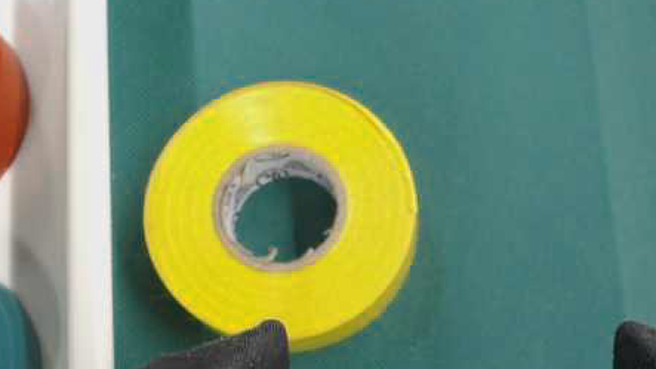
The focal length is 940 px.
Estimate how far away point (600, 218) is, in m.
0.271
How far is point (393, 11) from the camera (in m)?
0.288
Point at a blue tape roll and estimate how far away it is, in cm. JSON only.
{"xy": [0, 368], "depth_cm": 23.9}
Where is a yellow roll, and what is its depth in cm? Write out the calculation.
Position in the image: (264, 134)
Opposite edges: (149, 179), (414, 245)
Span in the image = √((414 - 149)² + (245 - 179)²) = 273 px
Real span ≈ 7.4 cm
Distance from the camera = focal length × real span / span in the image = 940 × 7.4 / 273 = 25.5 cm
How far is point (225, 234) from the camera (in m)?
0.253
